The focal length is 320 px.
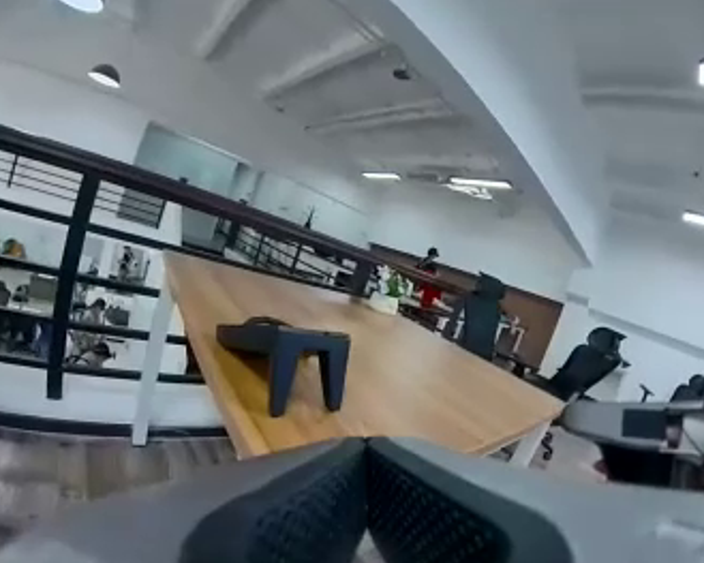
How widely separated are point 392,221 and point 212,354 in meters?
6.451

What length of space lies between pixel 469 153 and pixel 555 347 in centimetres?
351.8

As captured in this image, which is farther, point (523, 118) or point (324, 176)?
point (324, 176)

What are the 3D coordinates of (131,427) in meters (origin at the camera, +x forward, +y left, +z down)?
(1.065, 0.859, 0.574)

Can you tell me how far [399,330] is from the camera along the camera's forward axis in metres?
1.121

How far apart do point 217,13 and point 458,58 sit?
4.143m

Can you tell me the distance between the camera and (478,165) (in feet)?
16.870

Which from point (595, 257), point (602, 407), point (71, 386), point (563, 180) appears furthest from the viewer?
point (595, 257)

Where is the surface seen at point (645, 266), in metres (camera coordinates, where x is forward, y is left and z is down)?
(3.869, -4.394, -0.199)

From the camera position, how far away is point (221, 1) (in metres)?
3.345

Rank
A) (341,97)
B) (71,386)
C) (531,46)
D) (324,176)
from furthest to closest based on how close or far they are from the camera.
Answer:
(324,176)
(341,97)
(531,46)
(71,386)

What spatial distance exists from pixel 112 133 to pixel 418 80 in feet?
17.585

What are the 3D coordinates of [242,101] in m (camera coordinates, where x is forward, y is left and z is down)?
(5.677, 2.152, -3.536)

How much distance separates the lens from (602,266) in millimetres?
4353

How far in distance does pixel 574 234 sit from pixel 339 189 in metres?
4.788

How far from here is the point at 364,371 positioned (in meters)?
0.635

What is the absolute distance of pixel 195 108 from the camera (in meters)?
5.297

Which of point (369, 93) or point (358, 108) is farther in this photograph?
point (358, 108)

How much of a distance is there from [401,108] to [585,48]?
9.386ft

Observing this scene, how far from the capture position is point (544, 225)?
4987 millimetres

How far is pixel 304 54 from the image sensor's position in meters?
4.270

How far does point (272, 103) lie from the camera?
5712 mm

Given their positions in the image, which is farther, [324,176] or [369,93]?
[324,176]
